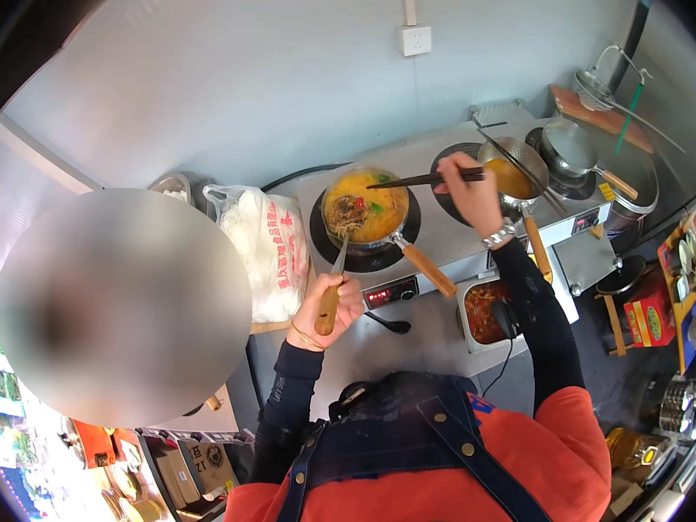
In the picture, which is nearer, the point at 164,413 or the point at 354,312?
the point at 354,312

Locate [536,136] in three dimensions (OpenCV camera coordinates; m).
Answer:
(0.619, -0.410, 0.651)

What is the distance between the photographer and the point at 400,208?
61.5 centimetres

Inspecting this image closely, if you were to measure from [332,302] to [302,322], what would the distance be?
5.7 cm

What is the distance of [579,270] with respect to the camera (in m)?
0.616

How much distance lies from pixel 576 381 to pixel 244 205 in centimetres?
81.9

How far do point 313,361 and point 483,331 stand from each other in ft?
1.431

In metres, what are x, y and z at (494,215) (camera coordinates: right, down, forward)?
(0.206, -0.065, 0.333)

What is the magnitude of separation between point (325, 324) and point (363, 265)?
51.9 cm

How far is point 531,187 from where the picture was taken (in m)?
0.580

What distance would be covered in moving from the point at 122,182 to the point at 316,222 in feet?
2.524

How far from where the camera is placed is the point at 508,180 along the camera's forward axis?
0.592 metres

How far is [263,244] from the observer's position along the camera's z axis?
0.571 meters

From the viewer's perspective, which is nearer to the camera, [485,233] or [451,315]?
[485,233]

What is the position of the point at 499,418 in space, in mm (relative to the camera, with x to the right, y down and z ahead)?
(176, 184, 235)

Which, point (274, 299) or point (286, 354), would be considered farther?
point (274, 299)

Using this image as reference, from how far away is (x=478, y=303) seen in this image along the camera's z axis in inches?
23.49

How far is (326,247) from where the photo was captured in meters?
0.667

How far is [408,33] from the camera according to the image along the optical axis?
503mm

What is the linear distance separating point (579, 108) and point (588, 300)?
111.1 centimetres

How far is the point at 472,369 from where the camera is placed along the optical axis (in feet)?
2.084
